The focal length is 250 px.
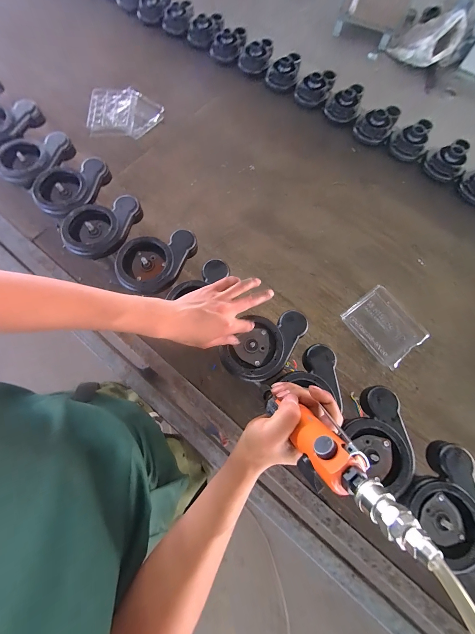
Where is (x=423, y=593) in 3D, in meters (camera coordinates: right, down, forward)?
(0.371, 0.551, 0.490)

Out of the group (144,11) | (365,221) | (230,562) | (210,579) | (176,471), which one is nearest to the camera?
(210,579)

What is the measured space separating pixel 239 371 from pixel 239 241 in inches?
16.86

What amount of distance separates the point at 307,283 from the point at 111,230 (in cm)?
49.3

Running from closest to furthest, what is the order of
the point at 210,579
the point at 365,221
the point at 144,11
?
the point at 210,579 → the point at 365,221 → the point at 144,11

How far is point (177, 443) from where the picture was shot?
0.550m

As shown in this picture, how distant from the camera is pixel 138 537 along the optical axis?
0.314m

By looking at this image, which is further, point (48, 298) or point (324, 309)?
point (324, 309)

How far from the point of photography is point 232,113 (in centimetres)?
86.4

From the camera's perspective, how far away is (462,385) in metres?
0.625

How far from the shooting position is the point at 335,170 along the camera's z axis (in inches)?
31.35

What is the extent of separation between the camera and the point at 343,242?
740 mm

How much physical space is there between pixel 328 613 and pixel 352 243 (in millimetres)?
1673

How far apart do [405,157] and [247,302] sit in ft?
2.887

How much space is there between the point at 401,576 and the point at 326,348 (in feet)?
1.627

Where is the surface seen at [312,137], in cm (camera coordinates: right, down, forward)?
(26.1, -62.6, 85.5)

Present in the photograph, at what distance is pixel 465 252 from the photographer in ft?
2.377

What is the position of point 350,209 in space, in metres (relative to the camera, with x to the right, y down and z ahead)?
(0.353, -0.335, 0.767)

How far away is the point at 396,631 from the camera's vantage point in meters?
0.476

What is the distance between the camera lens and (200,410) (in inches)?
22.52

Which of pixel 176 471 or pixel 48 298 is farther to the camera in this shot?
pixel 176 471

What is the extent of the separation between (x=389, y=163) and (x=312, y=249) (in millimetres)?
453

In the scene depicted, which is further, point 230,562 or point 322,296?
point 230,562
